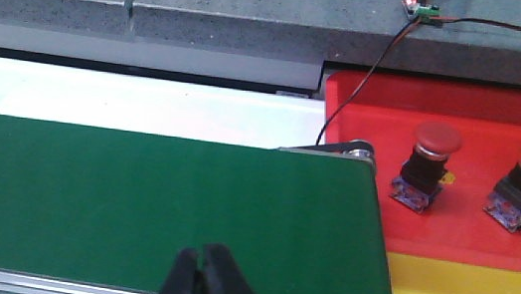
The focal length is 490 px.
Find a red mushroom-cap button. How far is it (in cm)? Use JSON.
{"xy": [439, 138], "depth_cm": 40.6}
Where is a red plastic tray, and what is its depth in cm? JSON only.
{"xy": [455, 231], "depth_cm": 43.0}
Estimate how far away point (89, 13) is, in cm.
55.4
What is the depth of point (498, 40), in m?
0.50
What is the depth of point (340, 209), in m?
0.35
